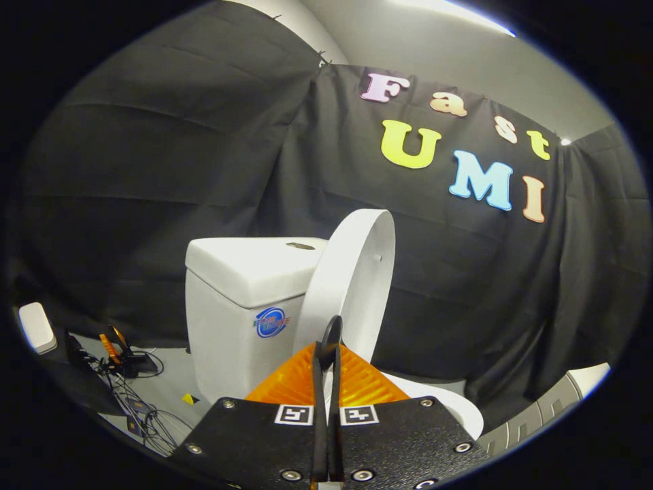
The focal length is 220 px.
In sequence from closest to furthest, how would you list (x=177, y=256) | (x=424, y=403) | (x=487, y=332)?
(x=424, y=403), (x=177, y=256), (x=487, y=332)

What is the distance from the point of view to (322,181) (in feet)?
3.162

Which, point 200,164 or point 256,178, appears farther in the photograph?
point 256,178

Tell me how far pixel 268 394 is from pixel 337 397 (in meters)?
0.032

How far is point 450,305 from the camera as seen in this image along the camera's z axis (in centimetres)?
86.3

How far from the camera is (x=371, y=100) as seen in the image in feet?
3.401

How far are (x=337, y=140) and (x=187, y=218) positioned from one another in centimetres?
78.9

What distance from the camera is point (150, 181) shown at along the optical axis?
0.530 meters

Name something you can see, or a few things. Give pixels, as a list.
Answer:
- toilet lid (352, 273)
- tank (244, 299)

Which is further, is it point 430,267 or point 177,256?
point 430,267

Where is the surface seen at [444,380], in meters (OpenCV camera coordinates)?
(0.640, 0.840, 0.866)

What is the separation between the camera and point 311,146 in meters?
0.969

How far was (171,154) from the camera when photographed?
0.563m

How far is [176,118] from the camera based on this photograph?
1.713ft

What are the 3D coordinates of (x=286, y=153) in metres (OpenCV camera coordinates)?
(-0.190, -0.491, 0.950)

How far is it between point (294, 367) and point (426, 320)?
962mm

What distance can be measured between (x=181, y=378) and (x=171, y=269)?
1.417ft

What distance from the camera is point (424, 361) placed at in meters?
0.890
